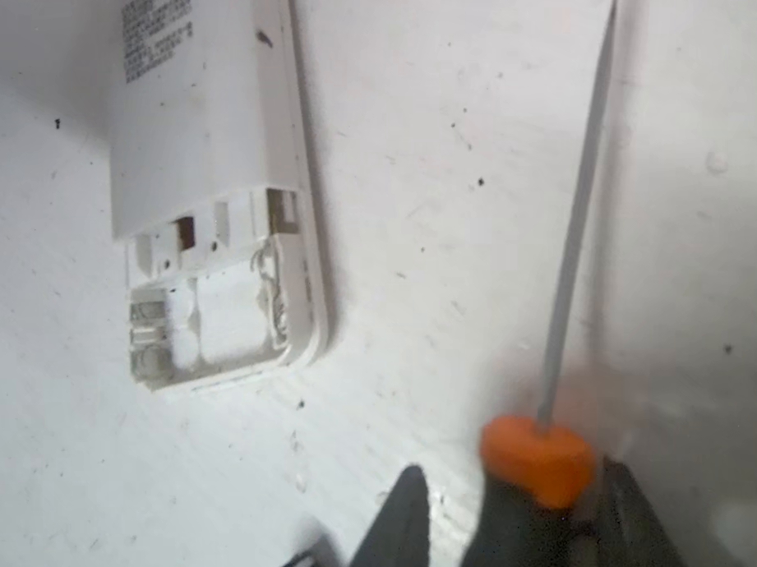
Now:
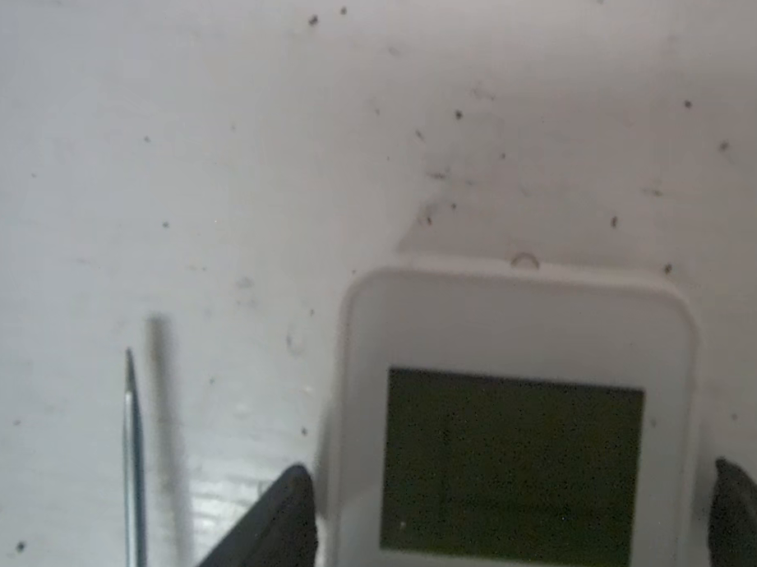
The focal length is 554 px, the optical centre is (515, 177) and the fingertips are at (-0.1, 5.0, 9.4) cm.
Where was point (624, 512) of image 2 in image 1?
out of view
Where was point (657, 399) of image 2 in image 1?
out of view
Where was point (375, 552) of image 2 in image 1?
out of view
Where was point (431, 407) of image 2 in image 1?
out of view
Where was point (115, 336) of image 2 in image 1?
[595, 4]
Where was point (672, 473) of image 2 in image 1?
out of view
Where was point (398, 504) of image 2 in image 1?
out of view
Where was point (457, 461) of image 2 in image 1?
out of view
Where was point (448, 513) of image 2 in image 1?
out of view
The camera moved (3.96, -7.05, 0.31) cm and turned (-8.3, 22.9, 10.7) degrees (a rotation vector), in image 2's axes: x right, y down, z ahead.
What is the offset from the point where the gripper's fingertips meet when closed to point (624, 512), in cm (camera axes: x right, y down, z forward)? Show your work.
Same point in image 1: out of view, so can't triangulate
Depth by eye ≈ 8.4 cm
Right of the camera ≈ 1.6 cm
Down from the camera ≈ 4.8 cm
Offset = (right, down, depth) - fingertips = (1.6, 4.8, 8.4) - (-0.1, 5.0, 9.4) = (1.7, -0.2, -1.0) cm
Between the fingers? yes
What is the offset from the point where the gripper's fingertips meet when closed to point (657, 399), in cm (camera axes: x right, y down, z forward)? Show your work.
Same point in image 1: out of view, so can't triangulate
Depth by eye ≈ 8.3 cm
Right of the camera ≈ 2.1 cm
Down from the camera ≈ 3.1 cm
Offset = (right, down, depth) - fingertips = (2.1, 3.1, 8.3) - (-0.1, 5.0, 9.4) = (2.2, -1.9, -1.1) cm
Between the fingers? no
